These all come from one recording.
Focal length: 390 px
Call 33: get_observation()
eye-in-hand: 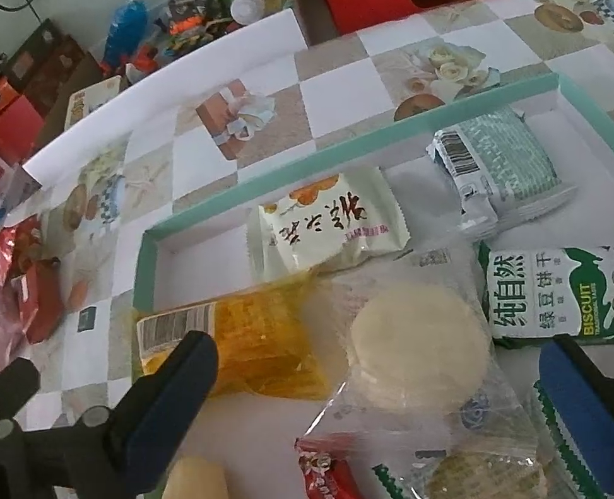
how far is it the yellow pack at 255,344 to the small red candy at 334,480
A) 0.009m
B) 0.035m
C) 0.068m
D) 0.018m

C

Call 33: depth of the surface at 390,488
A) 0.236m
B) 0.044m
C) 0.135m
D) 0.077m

C

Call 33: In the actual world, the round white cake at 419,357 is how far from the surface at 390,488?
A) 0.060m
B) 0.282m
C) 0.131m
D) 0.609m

A

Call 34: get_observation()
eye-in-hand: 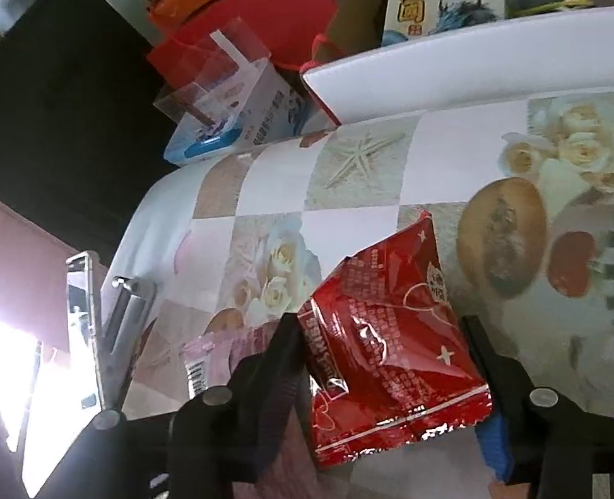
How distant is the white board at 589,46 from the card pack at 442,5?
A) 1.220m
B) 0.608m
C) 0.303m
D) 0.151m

D

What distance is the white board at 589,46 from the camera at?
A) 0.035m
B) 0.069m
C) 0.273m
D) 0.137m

D

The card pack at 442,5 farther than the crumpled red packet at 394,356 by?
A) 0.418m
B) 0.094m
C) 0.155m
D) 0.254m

C

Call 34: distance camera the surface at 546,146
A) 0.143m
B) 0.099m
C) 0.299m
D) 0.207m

A

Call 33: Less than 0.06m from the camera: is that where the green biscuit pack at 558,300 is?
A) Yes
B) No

B

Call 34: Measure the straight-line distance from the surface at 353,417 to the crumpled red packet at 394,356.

0.020m.

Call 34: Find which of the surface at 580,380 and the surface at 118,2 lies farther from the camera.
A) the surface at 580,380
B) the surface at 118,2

B

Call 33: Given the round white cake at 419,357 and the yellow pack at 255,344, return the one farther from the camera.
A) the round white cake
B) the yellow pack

B

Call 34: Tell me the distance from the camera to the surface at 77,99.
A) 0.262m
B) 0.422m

B

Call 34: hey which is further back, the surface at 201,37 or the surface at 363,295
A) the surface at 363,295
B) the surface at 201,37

B

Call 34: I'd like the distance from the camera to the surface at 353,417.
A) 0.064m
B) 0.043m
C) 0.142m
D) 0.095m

D

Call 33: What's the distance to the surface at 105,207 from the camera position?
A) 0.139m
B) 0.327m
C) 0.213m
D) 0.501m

B

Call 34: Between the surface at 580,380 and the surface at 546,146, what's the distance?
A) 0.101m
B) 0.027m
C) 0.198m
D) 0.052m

A

